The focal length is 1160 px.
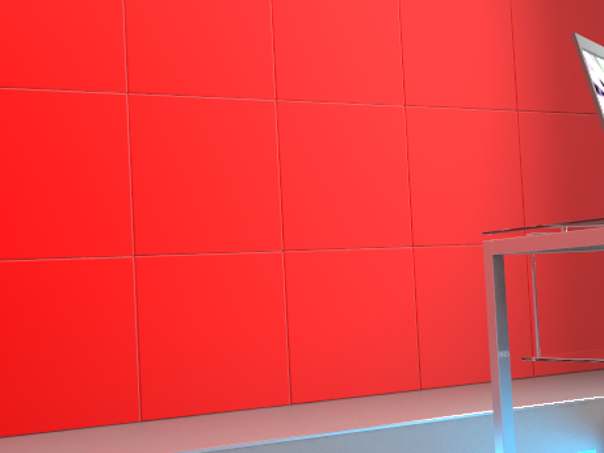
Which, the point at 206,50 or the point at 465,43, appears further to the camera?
the point at 465,43

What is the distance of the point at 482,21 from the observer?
428 cm

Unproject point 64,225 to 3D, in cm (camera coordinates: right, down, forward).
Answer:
(-69, 0, 353)

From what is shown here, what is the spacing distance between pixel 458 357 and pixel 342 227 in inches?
25.6

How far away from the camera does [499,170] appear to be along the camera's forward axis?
4.26m

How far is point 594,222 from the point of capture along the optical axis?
1717 mm

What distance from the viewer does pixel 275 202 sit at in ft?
12.6

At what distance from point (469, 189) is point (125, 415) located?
147 centimetres

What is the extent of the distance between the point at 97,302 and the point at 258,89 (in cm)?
87

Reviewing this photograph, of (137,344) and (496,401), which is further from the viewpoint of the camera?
(137,344)

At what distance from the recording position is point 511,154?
4.30m

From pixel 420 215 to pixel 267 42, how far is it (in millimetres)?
809

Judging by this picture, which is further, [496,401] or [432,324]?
[432,324]

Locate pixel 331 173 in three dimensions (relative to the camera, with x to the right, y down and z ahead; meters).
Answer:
(0.10, -0.18, 3.94)

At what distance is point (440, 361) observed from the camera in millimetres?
4084

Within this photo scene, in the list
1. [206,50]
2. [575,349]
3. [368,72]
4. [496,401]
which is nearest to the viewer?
[496,401]

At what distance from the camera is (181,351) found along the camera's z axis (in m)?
3.66

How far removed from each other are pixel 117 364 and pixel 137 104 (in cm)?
79

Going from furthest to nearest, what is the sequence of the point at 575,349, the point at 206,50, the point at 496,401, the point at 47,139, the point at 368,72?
the point at 575,349, the point at 368,72, the point at 206,50, the point at 47,139, the point at 496,401

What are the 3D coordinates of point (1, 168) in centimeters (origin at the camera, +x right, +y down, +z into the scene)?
(-85, -17, 346)

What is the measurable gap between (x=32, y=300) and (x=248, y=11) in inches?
45.7

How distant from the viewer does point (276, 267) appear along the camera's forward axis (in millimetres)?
3825

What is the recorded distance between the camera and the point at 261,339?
3784 mm
